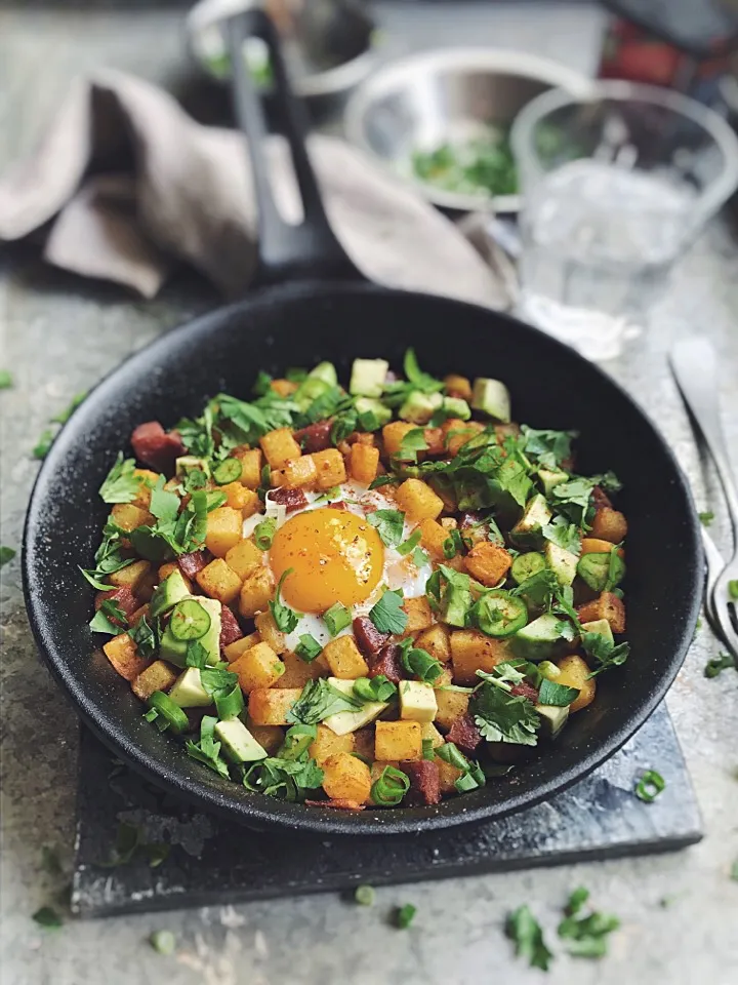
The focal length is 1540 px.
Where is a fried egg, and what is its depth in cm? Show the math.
Pixel: (336, 556)
Endpoints: (244, 534), (431, 566)
Apparent size = √((431 - 244)² + (566 - 534)²) = 190 px
Physical size ≈ 7.2 cm
Distance from the camera = focal length × physical size / apparent size = 1540 × 7.2 / 190 = 58.4 cm
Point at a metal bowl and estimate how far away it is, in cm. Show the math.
Pixel: (449, 110)
Endpoints: (349, 139), (582, 75)
Apparent size = √((582 - 349)² + (139 - 75)²) = 242 px
Physical size ≈ 14.2 cm
Distance from the camera = focal length × physical size / apparent size = 1540 × 14.2 / 242 = 90.4 cm
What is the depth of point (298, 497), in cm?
61.1
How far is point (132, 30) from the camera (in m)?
1.01
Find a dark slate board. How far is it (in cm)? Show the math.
Pixel: (369, 861)
Endpoints: (77, 861), (697, 810)
Apparent size = √((697 - 77)² + (861 - 810)²) = 622 px
Physical size ≈ 22.5 cm
Distance from the camera = focal length × physical size / apparent size = 1540 × 22.5 / 622 = 55.7 cm
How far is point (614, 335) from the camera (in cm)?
76.9
